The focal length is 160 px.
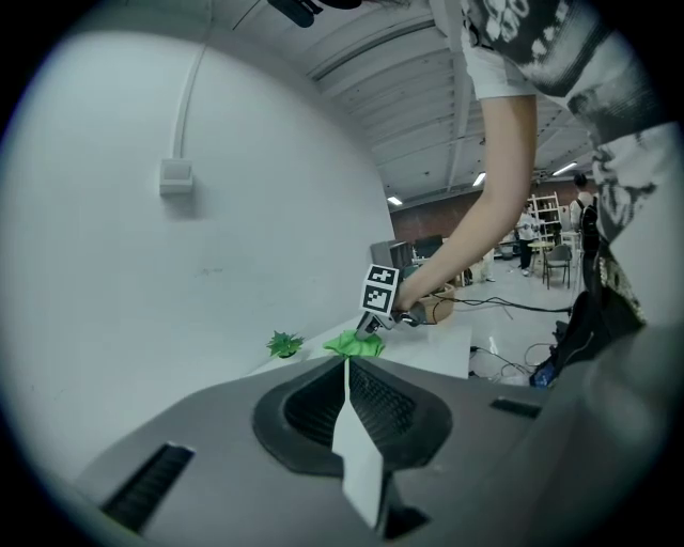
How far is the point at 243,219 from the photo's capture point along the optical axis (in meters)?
0.445

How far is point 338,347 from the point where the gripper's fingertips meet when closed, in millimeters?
313

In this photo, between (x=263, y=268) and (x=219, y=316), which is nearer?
(x=219, y=316)

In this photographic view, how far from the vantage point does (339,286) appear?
0.828 m

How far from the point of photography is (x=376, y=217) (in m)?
1.457

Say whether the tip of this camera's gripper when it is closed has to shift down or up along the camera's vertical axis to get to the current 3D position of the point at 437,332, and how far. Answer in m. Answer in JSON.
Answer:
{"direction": "down", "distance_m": 0.115}

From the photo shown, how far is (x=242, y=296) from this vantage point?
16.64 inches

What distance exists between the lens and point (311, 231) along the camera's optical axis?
704mm

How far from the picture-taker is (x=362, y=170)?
1367 millimetres

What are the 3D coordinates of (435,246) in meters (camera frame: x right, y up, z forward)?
(2.036, 0.625, 3.279)

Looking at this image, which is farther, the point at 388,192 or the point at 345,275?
the point at 388,192

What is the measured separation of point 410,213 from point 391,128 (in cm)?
329.1

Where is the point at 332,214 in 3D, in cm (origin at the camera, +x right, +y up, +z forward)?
(-6.2, 33.5, 86.3)

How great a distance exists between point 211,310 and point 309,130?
1046 millimetres

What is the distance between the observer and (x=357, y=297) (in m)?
0.964

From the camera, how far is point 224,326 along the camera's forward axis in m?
0.368

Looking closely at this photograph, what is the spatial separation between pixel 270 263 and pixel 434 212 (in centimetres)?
536.7

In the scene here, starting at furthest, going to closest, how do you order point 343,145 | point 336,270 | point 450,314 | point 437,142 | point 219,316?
point 437,142, point 343,145, point 336,270, point 450,314, point 219,316

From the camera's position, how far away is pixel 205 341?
31.8 centimetres

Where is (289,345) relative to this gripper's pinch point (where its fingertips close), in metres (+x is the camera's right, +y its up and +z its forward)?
(-0.159, -0.144, 0.300)

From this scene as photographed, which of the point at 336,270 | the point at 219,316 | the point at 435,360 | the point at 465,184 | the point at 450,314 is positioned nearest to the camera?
the point at 435,360

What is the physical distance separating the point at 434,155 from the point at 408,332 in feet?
12.607

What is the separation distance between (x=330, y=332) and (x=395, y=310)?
32.5cm

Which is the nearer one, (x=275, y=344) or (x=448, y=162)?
(x=275, y=344)

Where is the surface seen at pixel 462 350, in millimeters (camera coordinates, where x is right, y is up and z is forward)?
(277, -180, 307)

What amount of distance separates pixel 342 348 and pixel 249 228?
45.9cm

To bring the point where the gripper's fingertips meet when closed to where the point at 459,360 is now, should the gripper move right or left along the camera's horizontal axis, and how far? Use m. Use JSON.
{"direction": "right", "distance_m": 0.244}
